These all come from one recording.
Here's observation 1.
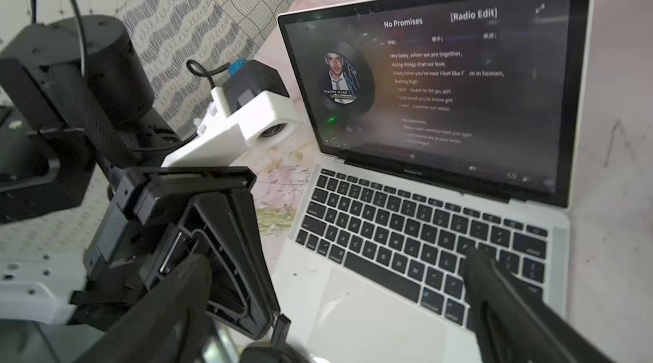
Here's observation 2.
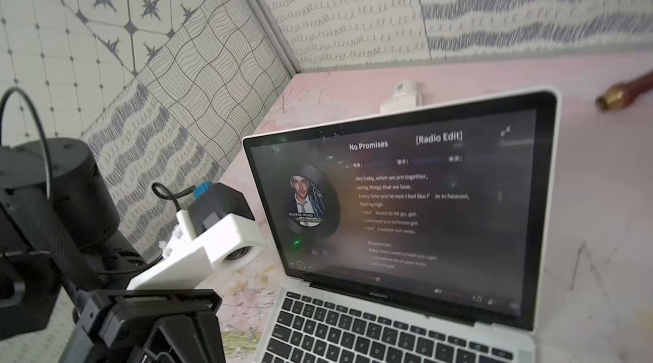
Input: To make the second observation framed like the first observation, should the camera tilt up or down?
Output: down
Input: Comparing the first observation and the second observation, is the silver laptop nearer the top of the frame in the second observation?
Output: no
